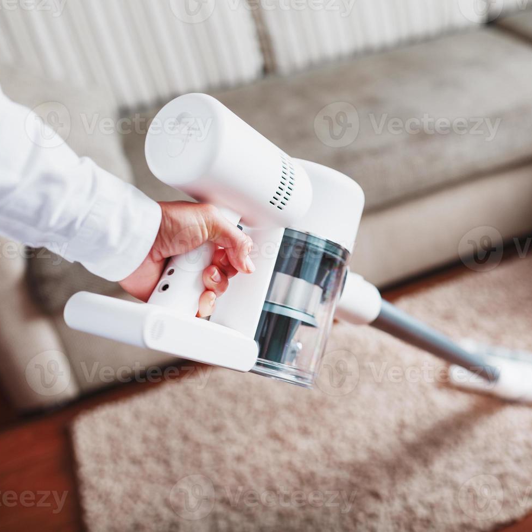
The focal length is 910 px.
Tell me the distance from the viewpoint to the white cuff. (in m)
around 1.00 m
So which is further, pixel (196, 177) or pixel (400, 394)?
pixel (400, 394)
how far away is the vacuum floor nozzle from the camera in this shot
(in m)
around 1.60 m
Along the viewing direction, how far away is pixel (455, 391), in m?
around 1.65 m
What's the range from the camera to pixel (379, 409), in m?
around 1.61 m
